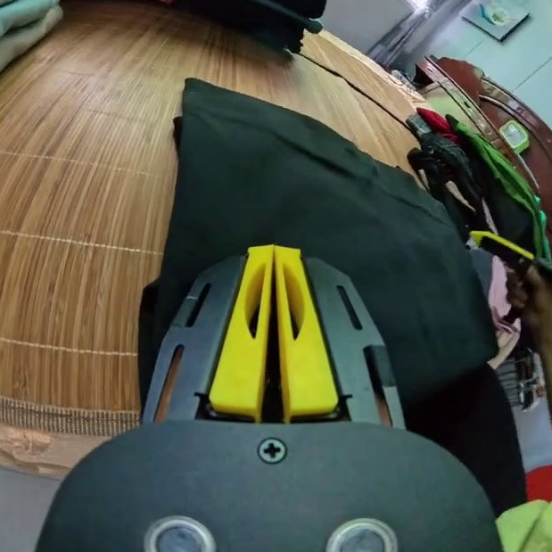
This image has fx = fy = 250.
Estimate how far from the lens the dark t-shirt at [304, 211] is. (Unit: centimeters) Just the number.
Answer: 24.3
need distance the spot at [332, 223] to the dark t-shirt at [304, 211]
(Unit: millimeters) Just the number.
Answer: 38
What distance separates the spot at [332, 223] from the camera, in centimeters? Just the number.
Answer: 26.1
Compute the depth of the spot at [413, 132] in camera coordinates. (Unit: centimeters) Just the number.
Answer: 81.4
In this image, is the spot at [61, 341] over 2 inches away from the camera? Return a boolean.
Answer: True
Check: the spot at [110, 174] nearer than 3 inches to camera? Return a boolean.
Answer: False
